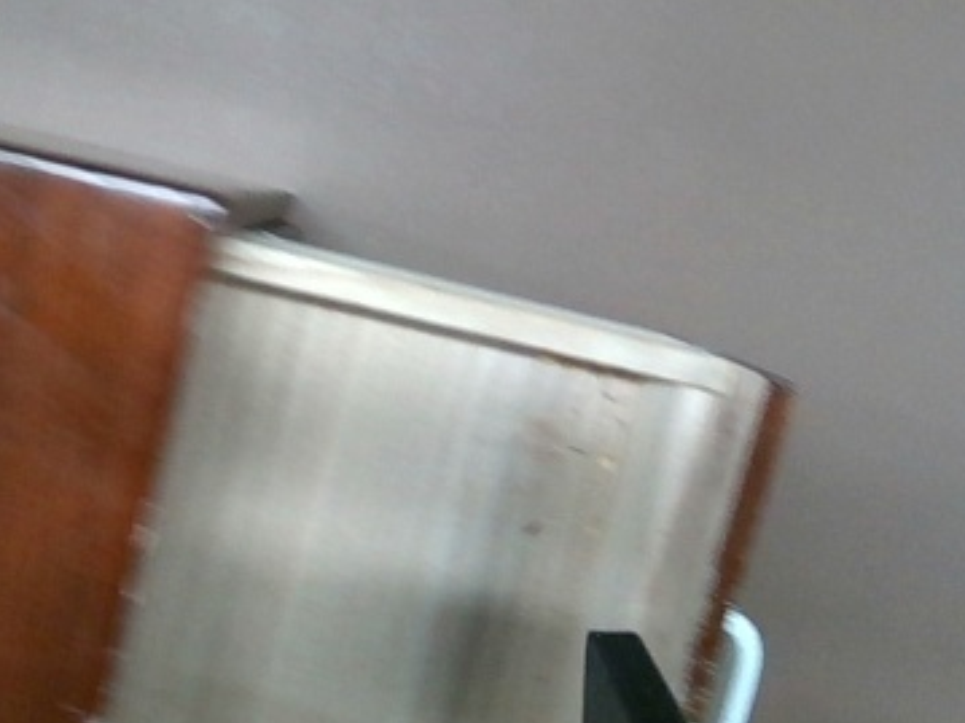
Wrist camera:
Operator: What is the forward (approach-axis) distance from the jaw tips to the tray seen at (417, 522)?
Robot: 195 mm
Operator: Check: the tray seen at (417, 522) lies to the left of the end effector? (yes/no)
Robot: No
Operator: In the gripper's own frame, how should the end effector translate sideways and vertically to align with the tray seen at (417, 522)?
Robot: Right 35 mm, down 46 mm
